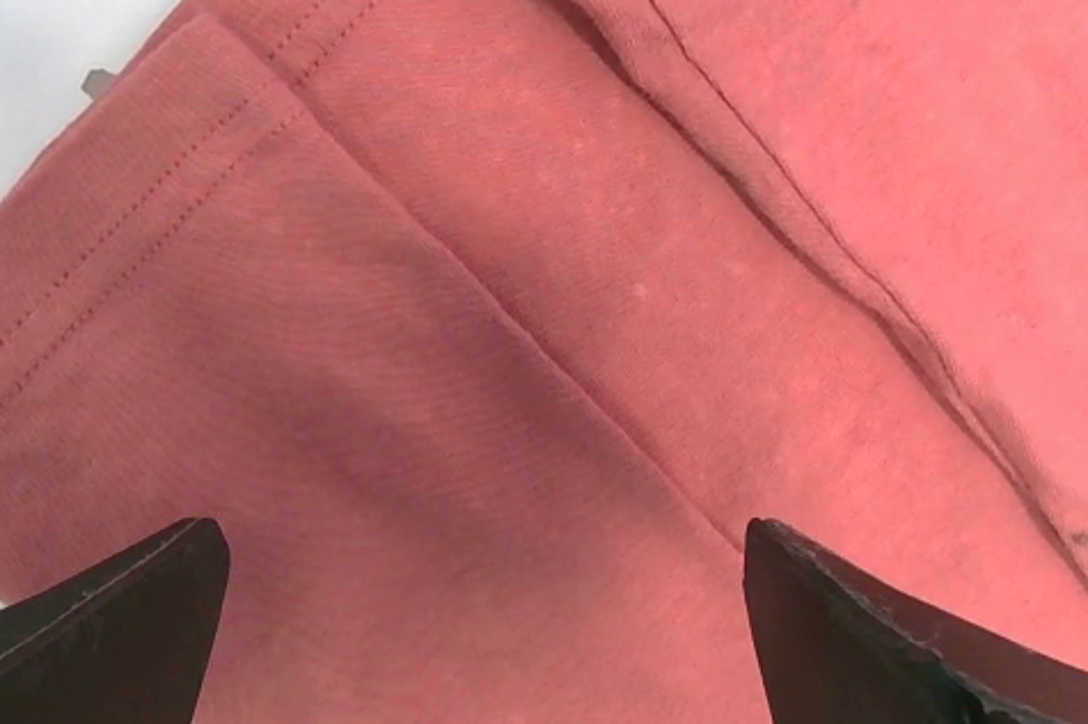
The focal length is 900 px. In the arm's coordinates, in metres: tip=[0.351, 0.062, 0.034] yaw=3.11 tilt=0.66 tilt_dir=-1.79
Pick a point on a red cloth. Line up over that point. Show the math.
Red cloth: at (406, 280)
Going straight down, the gripper lands at: (467, 496)
Gap right in the image ≈ -0.011 m
Gap up in the image ≈ 0.042 m
Image right, in the arm's axes = (cos(yaw), sin(yaw)) = (cos(3.11), sin(3.11)) = (-1.000, 0.032)
Image up, in the arm's axes = (-sin(yaw), cos(yaw)) = (-0.032, -1.000)
Move = gap right * image right + gap up * image up = -0.011 * (-1.000, 0.032) + 0.042 * (-0.032, -1.000) = (0.010, -0.042) m
Goal = tip + move = (0.351, 0.062) + (0.010, -0.042) = (0.361, 0.020) m
Distance to move = sqrt(0.010^2 + (-0.042)^2) = 0.043 m
Already lined up (within 0.02 m)? 0.043 >= 0.02, so no
